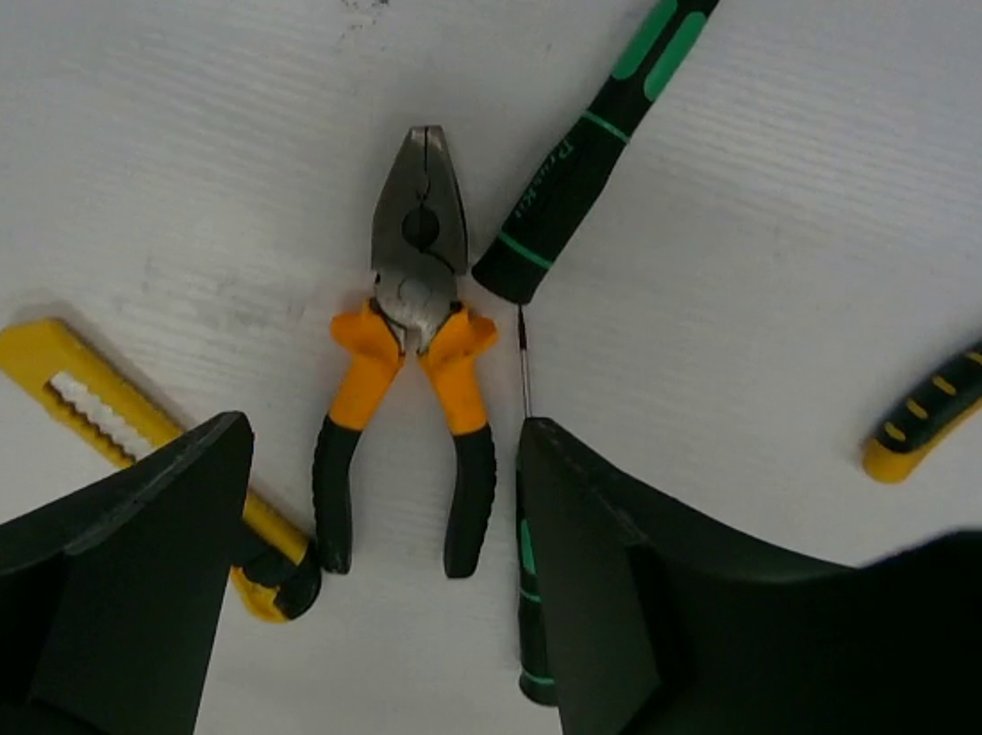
range to the thin black screwdriver at pixel 536,682 from gripper tips - 141 mm
side shift to align with the slim yellow utility knife at pixel 954,391 - right: 160 mm
forward gap from the fingertips along the tool axis to the yellow-handled pliers at pixel 418,222 - 54 mm
left/right shift for the yellow-handled pliers at pixel 418,222 - right: 8 mm
end effector to the slim yellow utility knife at pixel 954,391 axial - 34 mm
